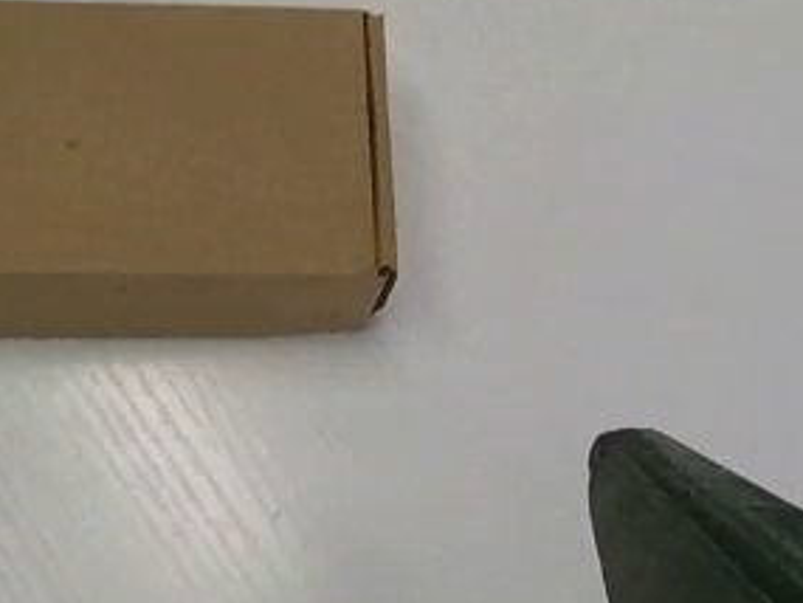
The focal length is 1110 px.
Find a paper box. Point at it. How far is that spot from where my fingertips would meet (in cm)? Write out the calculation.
Where the fingertips would meet: pixel (281, 448), depth ≈ 14.9 cm
Paper box: pixel (88, 167), depth ≈ 33.3 cm
Ahead = object depth - fingertip depth = 33.3 - 14.9 = 18.4 cm
Right of the fingertips ≈ -6.1 cm
Down from the fingertips ≈ -6.1 cm
Straight-line distance = √(ahead² + right² + down²) = √(18.4² + (-6.1)² + (-6.1)²) = 20.3 cm
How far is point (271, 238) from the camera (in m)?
0.33
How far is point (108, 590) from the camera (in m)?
0.35
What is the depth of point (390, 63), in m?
0.41
